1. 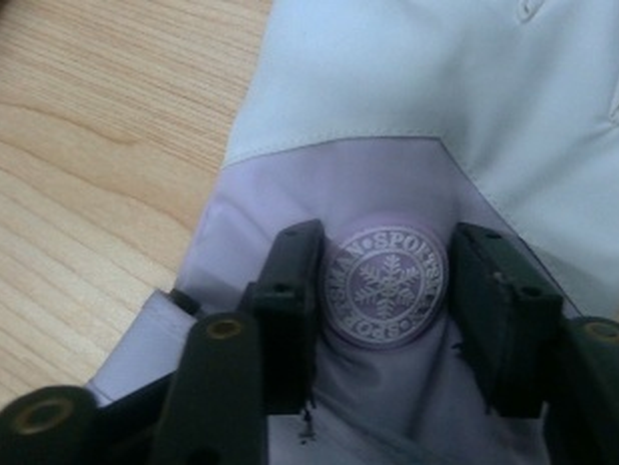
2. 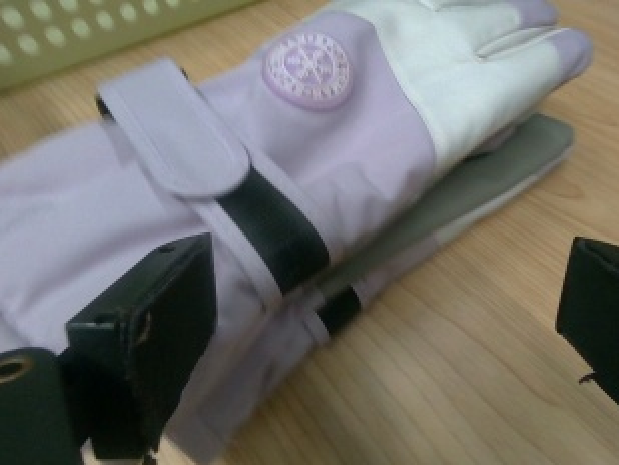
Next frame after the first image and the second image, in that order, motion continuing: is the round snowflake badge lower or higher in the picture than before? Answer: higher
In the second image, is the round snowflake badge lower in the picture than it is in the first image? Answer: no
